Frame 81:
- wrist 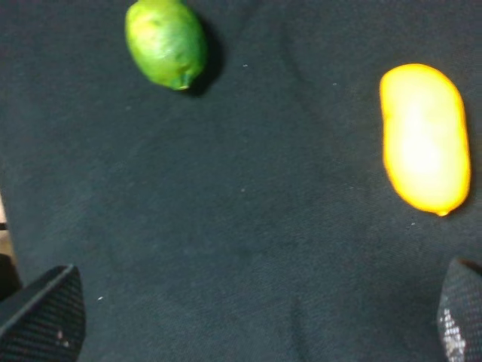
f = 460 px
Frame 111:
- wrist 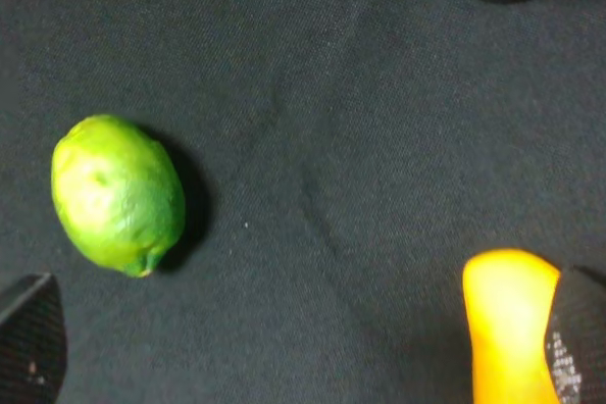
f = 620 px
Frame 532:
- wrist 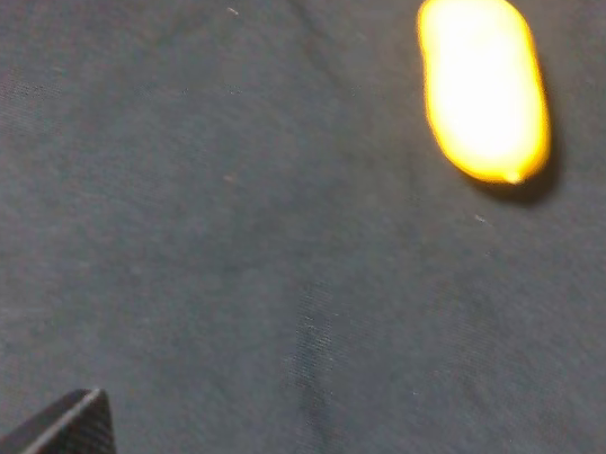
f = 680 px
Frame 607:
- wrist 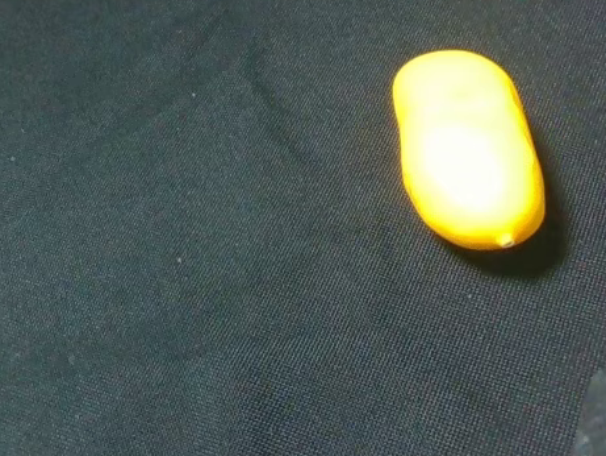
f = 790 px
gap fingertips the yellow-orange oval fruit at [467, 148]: 270mm.
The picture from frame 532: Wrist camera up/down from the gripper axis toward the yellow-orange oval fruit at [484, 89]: Up.
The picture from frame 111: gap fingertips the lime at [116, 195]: 194mm.
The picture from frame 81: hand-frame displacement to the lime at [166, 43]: 65mm to the left / 35mm up / 280mm forward.
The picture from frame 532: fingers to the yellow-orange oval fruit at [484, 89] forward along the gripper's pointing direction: 257mm.
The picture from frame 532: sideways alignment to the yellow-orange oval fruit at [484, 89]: 64mm to the right.
